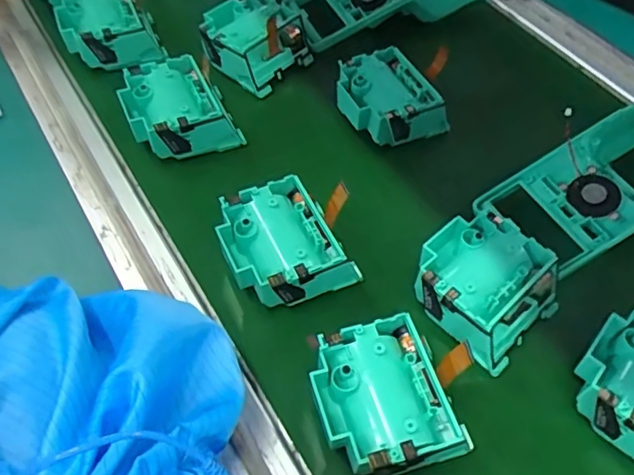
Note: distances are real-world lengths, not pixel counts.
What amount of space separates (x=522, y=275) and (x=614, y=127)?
0.17 meters

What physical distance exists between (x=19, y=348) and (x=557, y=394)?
297 millimetres

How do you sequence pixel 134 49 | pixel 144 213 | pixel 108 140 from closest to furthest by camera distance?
pixel 144 213 → pixel 108 140 → pixel 134 49

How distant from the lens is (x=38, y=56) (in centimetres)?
53.0

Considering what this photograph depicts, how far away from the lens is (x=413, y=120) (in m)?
0.44

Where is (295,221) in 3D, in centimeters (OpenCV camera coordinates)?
(-1.4, -1.0, 36.2)

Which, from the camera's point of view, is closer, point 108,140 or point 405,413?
point 405,413

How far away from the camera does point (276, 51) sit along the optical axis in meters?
0.50

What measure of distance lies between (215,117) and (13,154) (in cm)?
16.7

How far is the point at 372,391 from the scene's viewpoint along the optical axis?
0.970 ft

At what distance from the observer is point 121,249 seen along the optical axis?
383 mm

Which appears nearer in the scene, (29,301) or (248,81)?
(29,301)

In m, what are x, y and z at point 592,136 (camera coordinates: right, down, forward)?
(0.204, -0.075, 0.419)

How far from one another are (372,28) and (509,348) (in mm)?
336

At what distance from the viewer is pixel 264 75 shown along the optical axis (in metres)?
0.50

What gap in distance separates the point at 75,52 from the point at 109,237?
0.21 m

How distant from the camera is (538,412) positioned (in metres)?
0.33

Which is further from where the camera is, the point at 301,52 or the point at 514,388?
the point at 301,52

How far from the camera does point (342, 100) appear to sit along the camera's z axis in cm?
44.8

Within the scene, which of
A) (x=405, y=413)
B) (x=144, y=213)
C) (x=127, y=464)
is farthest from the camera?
(x=144, y=213)

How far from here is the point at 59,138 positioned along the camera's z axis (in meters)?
0.45

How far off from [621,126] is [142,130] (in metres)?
0.36

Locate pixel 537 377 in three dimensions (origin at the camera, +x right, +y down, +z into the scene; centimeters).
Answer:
(13.3, 8.4, 34.1)
